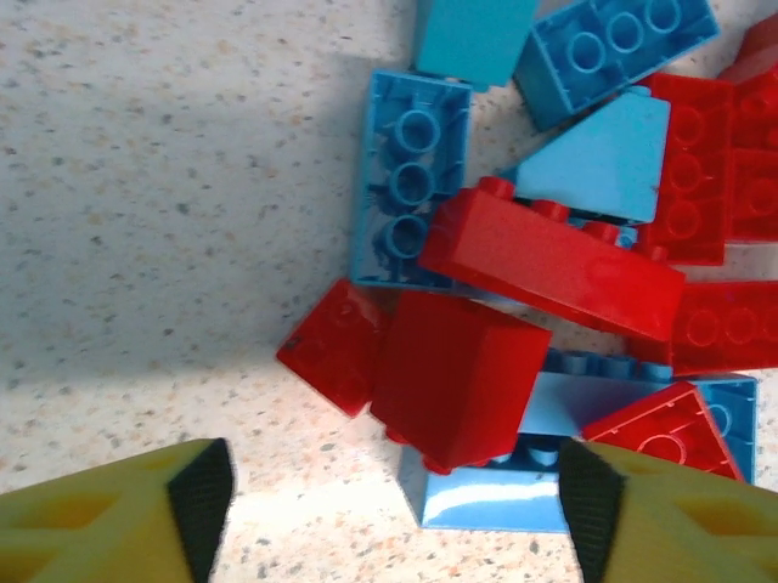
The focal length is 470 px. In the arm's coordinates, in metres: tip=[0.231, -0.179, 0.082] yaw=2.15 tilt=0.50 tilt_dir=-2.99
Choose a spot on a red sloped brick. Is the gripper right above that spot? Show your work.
Red sloped brick: pixel (457, 377)
Where the gripper would land: (359, 401)
Error right in the picture ≈ 0.020 m
Error up in the picture ≈ 0.013 m
Picture right, in the arm's axes = (cos(yaw), sin(yaw)) = (cos(2.15), sin(2.15)) = (-0.547, 0.837)
Picture up, in the arm's axes = (-sin(yaw), cos(yaw)) = (-0.837, -0.547)
Move = error right · picture right + error up · picture up = 0.020 · (-0.547, 0.837) + 0.013 · (-0.837, -0.547) = (-0.022, 0.010) m
New position = tip + move = (0.231, -0.179) + (-0.022, 0.010) = (0.209, -0.169) m
Distance to move = √((-0.022)² + 0.010²) = 0.024 m
Lined up (within 0.02 m)? 0.024 ≥ 0.02, so no
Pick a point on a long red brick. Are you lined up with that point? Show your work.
Long red brick: pixel (552, 262)
Where the gripper would land: (359, 401)
Error right in the picture ≈ 0.043 m
Error up in the picture ≈ 0.041 m
Picture right, in the arm's axes = (cos(yaw), sin(yaw)) = (cos(2.15), sin(2.15)) = (-0.547, 0.837)
Picture up, in the arm's axes = (-sin(yaw), cos(yaw)) = (-0.837, -0.547)
Move = error right · picture right + error up · picture up = 0.043 · (-0.547, 0.837) + 0.041 · (-0.837, -0.547) = (-0.058, 0.014) m
New position = tip + move = (0.231, -0.179) + (-0.058, 0.014) = (0.173, -0.165) m
Distance to move = √((-0.058)² + 0.014²) = 0.060 m
Lined up (within 0.02 m)? 0.060 ≥ 0.02, so no
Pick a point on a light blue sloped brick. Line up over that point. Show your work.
Light blue sloped brick: pixel (602, 164)
Where the gripper would land: (359, 401)
Error right in the picture ≈ 0.073 m
Error up in the picture ≈ 0.072 m
Picture right, in the arm's axes = (cos(yaw), sin(yaw)) = (cos(2.15), sin(2.15)) = (-0.547, 0.837)
Picture up, in the arm's axes = (-sin(yaw), cos(yaw)) = (-0.837, -0.547)
Move = error right · picture right + error up · picture up = 0.073 · (-0.547, 0.837) + 0.072 · (-0.837, -0.547) = (-0.100, 0.022) m
New position = tip + move = (0.231, -0.179) + (-0.100, 0.022) = (0.131, -0.157) m
Distance to move = √((-0.100)² + 0.022²) = 0.102 m
Lined up already (within 0.02 m)? 0.102 ≥ 0.02, so no
